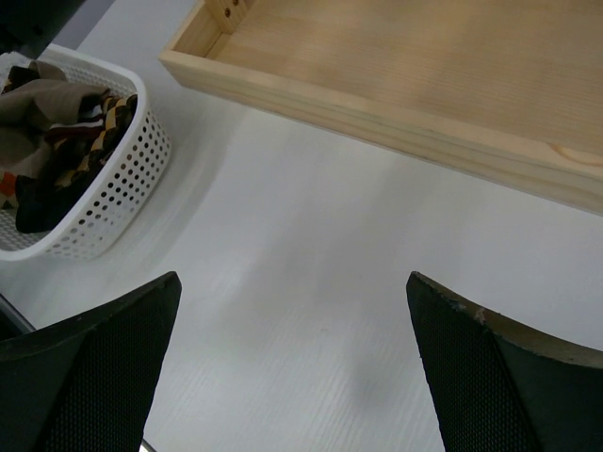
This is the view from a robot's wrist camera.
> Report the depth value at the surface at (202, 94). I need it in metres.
That's 0.485 m.
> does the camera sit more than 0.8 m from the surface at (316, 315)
no
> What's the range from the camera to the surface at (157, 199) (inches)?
Roughly 17.3 in.
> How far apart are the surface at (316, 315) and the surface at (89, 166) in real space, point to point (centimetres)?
31.2 cm or so.
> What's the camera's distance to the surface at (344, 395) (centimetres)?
It's about 29.8 cm away.
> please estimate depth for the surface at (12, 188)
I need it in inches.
19.1 in.
